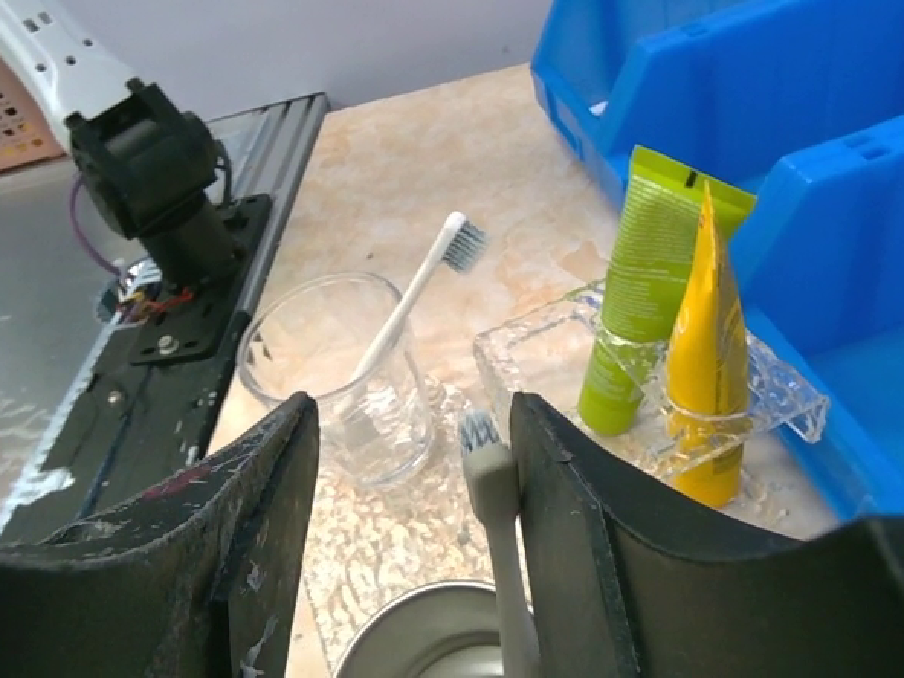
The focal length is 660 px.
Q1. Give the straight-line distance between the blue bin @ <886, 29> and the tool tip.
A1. 41.3 cm

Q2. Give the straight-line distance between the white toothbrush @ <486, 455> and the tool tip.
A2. 2.2 cm

